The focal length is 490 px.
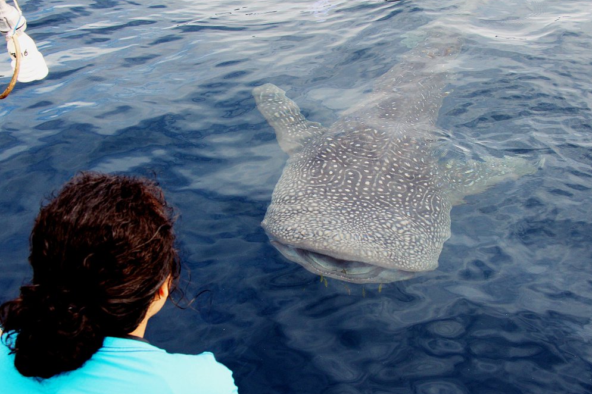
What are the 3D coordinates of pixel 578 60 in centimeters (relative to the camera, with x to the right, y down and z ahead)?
(423, -205, 714)

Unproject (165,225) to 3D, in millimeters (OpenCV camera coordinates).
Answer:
(-481, 105, 1816)

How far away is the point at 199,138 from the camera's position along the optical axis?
20.3ft

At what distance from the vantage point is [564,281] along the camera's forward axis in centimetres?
407

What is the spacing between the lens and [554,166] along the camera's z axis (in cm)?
531

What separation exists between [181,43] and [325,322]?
6.56 meters

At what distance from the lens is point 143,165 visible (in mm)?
5648

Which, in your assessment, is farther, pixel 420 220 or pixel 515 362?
pixel 420 220

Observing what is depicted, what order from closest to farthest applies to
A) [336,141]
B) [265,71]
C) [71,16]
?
[336,141], [265,71], [71,16]

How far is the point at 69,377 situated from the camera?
1605 mm

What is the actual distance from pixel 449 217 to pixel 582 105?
3.01m

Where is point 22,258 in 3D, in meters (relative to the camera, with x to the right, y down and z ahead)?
(-2.41, 0.55, 4.40)

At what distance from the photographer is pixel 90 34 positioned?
9085 mm

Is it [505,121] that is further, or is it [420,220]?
[505,121]

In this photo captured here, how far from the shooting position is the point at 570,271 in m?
4.15

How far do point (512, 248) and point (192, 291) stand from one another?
2943 mm

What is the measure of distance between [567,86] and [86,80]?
698 cm

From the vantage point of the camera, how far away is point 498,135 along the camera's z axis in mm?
5914

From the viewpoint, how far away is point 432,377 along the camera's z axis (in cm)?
342

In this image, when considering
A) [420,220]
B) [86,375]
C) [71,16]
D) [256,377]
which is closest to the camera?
[86,375]

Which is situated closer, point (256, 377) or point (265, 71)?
point (256, 377)

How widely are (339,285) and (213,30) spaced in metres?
6.84

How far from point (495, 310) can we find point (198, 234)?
2796 mm
